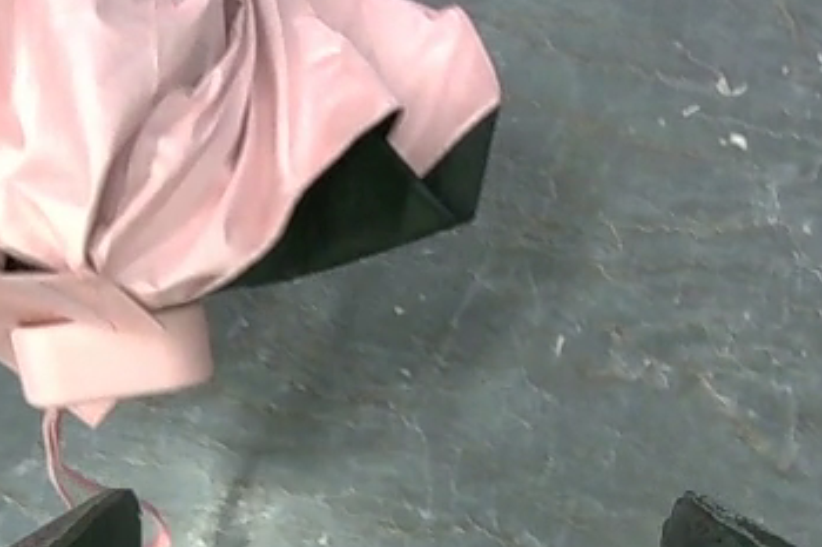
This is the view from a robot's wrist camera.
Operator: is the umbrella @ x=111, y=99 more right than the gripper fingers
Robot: No
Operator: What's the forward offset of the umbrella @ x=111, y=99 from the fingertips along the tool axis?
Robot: 11.0cm
